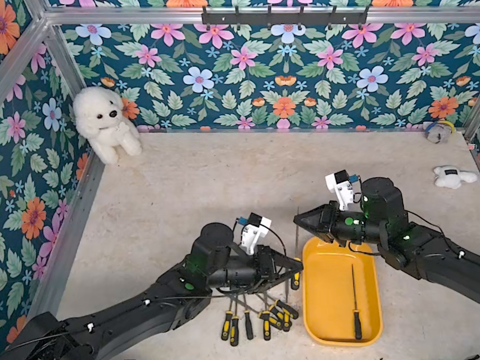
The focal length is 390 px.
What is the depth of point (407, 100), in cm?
118.2
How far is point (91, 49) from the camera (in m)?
1.042
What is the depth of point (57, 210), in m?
1.063
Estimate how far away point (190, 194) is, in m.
1.091
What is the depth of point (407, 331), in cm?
85.0
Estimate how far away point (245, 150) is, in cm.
118.2
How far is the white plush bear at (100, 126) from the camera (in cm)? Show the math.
Edge pixels: (80, 135), (120, 116)
Actual span ~ 12.6 cm
Apparent span = sqrt((120 - 80)**2 + (135 - 116)**2) = 44 px
Distance from the camera = focal length * actual span / apparent span = 390 * 12.6 / 44 = 111.7 cm
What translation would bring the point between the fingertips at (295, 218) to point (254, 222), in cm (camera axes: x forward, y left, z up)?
-4.6, 8.3, -0.1
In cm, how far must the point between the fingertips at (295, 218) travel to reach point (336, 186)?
11.0
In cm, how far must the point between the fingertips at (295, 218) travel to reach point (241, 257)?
19.0
